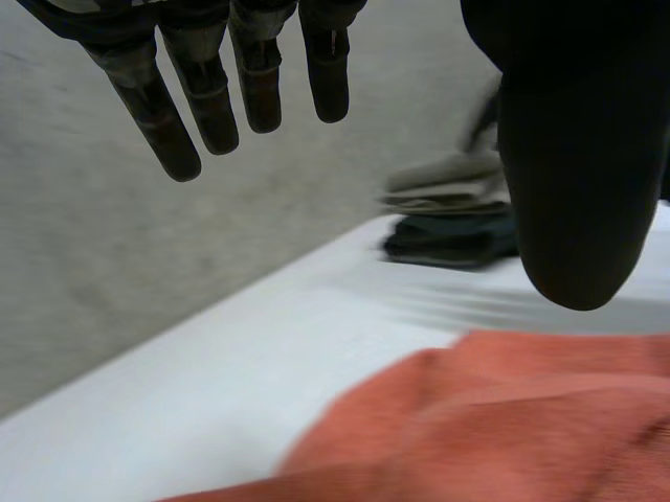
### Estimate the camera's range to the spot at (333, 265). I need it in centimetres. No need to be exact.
73 cm

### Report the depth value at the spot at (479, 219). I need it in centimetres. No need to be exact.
53 cm

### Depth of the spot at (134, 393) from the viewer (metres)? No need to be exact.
0.48 m

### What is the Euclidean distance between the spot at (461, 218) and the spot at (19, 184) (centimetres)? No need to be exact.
58 cm

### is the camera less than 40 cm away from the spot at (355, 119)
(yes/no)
no

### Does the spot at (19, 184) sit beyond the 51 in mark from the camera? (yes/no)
no

